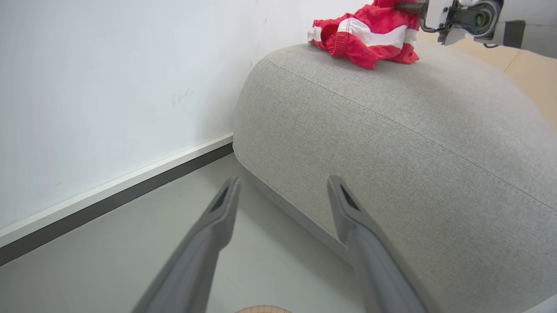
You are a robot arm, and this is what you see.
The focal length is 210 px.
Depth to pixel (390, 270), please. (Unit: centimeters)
Estimated at 6.1 centimeters.
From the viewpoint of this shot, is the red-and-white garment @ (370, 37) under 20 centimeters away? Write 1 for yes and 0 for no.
0
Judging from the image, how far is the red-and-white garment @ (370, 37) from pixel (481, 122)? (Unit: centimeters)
The distance is about 19.7 centimeters.
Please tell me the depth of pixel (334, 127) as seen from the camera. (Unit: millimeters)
Pixel (334, 127) sits about 308 millimeters away.
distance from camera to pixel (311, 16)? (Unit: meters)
0.614 meters, roughly.
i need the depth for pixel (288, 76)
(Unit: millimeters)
Depth: 347 millimeters.
